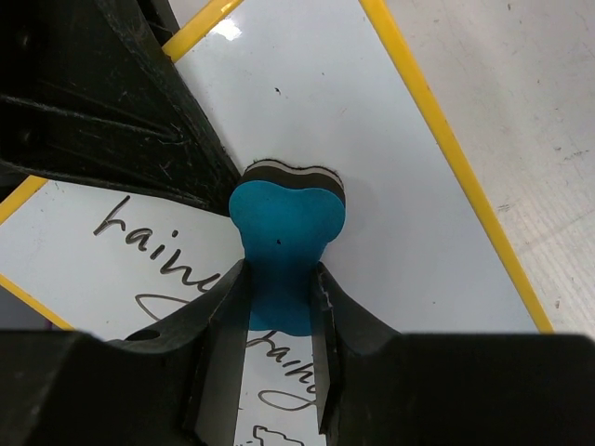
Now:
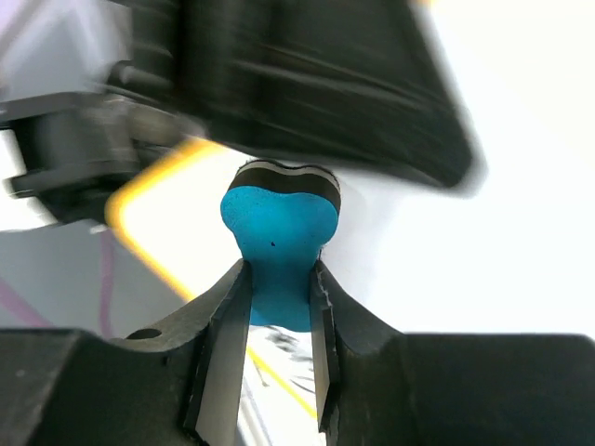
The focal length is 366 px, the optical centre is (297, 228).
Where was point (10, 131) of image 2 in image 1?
out of view
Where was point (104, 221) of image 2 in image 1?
hidden
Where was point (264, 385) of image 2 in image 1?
hidden
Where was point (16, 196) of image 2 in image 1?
out of view
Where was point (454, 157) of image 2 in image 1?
moved
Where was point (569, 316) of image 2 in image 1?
hidden
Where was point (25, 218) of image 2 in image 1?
out of view
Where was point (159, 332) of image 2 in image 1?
on the gripper
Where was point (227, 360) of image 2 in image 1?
on the gripper
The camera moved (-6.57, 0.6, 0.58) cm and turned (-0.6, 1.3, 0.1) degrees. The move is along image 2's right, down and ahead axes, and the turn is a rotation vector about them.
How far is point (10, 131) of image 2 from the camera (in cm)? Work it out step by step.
In image 1: out of view, so can't triangulate
Depth by eye ~ 22.2 cm
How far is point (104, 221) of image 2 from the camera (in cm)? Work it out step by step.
In image 1: hidden, so can't triangulate
Depth by eye ~ 26.8 cm
